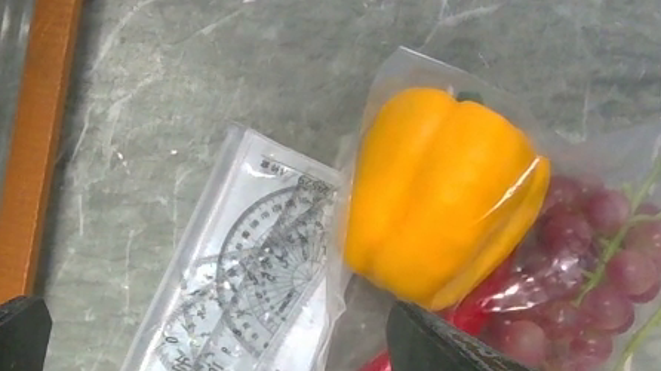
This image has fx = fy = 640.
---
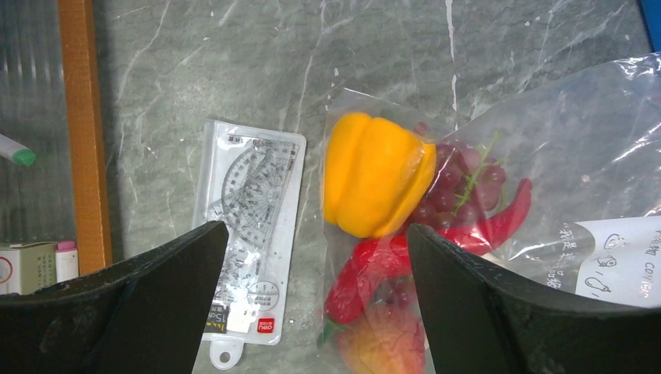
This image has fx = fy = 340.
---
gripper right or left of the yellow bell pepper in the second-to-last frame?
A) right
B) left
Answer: B
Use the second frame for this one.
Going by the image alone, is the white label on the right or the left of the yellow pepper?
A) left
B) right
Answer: B
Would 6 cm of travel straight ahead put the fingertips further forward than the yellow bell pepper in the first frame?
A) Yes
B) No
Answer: B
